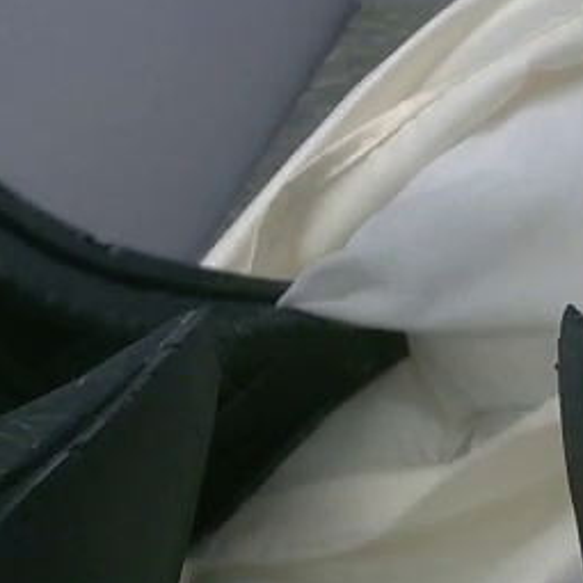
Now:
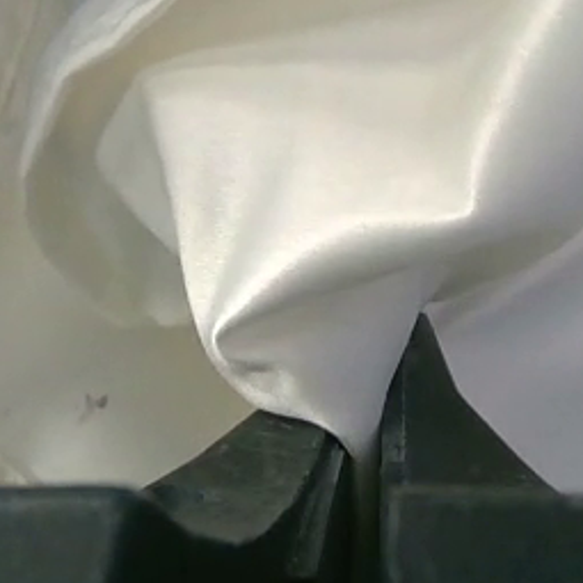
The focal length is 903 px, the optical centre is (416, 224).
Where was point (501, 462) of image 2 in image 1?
on the gripper
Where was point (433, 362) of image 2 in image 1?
on the gripper
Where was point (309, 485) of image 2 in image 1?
on the gripper
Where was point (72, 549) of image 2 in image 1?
on the gripper
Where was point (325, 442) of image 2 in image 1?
on the gripper
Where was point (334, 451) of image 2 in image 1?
on the gripper
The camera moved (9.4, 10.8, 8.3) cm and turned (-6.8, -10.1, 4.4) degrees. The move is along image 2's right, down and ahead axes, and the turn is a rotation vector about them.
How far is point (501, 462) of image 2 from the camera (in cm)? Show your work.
Same point in image 1: it moves with the camera, so can't triangulate
Estimated depth ≈ 8.6 cm
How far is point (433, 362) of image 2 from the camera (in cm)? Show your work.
Same point in image 1: it moves with the camera, so can't triangulate
Estimated depth ≈ 11.8 cm
